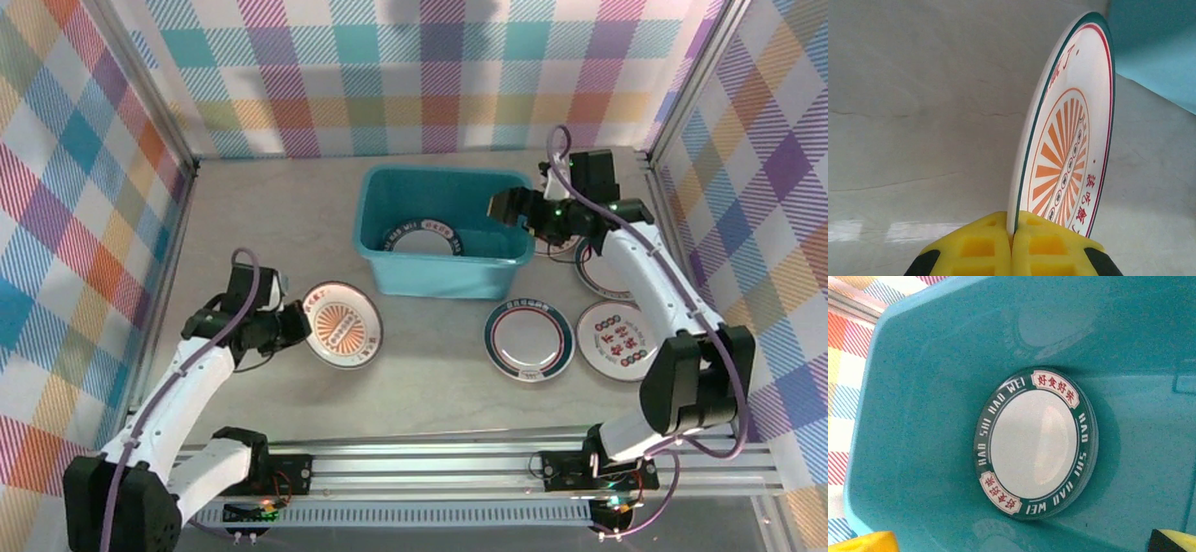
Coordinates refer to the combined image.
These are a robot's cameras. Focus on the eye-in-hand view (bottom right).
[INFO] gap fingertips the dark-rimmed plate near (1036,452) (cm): 25
